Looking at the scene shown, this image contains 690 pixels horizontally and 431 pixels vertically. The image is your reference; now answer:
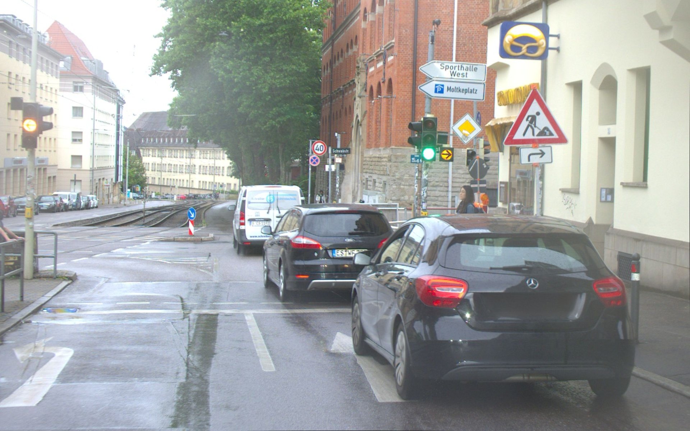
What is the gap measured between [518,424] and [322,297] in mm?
9382

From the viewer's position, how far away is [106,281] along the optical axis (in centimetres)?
2239

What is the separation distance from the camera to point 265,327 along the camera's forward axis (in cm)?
1486

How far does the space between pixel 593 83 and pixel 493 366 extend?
1385cm

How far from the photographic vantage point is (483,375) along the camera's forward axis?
338 inches

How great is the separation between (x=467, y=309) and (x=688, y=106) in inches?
355

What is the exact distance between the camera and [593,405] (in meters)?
8.90

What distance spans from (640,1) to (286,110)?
5324 centimetres

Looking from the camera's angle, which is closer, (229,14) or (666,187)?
(666,187)

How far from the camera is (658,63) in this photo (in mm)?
17941

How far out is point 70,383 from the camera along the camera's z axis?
33.6 ft

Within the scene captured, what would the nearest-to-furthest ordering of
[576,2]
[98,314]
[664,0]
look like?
1. [664,0]
2. [98,314]
3. [576,2]

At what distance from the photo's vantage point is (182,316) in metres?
16.3

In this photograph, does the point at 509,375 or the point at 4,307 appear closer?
the point at 509,375

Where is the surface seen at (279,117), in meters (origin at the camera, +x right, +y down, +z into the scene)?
(-3.72, -5.42, 71.84)

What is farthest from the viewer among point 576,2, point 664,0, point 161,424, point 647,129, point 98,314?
point 576,2

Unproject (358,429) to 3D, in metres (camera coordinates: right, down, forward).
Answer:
(0.11, 1.47, 8.34)

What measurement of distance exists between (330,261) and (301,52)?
5634 cm

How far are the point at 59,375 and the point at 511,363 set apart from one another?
429 cm

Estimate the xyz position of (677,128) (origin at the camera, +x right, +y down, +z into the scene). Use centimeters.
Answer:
(465, -114, 1713)

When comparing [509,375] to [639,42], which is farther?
[639,42]

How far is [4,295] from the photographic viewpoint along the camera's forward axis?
17626 millimetres

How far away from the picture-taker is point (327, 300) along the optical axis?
1886cm
